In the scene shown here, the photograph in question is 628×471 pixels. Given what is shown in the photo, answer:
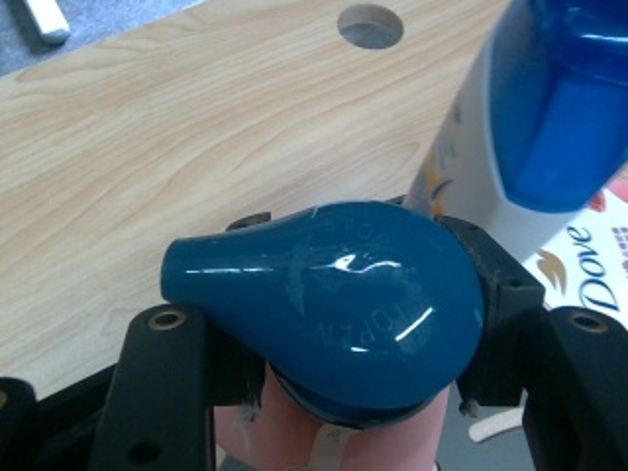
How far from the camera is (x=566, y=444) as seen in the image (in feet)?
0.213

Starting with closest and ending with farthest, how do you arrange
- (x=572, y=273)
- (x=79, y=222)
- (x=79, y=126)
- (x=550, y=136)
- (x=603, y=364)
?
(x=603, y=364) → (x=550, y=136) → (x=572, y=273) → (x=79, y=222) → (x=79, y=126)

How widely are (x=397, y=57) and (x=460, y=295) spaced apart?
27.0 cm

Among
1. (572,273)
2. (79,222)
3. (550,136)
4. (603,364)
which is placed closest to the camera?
(603,364)

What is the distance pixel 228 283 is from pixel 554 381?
0.057 meters

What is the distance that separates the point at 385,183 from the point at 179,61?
0.540 feet

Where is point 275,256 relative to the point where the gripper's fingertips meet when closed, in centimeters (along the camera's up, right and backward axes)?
(0.4, -1.6, 3.6)

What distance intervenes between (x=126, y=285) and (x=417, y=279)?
0.189 m

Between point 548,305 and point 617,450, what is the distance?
11.7 cm

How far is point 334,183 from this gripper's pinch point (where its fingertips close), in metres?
0.147

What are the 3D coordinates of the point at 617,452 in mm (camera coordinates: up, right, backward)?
(-25, 35, -48)

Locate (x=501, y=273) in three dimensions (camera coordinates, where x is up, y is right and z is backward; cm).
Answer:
(-0.7, 3.5, -8.0)

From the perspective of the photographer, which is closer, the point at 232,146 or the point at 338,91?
the point at 232,146

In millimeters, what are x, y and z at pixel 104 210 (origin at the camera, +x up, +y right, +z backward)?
(14, -118, -239)

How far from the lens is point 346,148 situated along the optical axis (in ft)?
0.876

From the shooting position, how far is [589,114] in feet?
0.273

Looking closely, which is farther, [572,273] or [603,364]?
[572,273]

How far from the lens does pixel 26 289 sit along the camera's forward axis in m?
0.217

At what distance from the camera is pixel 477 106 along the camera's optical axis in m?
0.105

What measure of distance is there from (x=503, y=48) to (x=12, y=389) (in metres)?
0.112

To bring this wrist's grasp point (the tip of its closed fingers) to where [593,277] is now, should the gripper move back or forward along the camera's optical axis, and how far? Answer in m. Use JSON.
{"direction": "forward", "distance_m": 0.046}

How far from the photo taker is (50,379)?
0.199 metres

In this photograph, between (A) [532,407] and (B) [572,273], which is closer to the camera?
(A) [532,407]

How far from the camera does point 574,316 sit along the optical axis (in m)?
0.072

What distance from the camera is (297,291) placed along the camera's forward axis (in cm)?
7.4

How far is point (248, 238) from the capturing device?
0.270 ft

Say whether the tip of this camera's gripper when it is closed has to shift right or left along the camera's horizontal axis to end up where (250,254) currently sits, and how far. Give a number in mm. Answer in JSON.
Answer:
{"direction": "left", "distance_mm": 21}
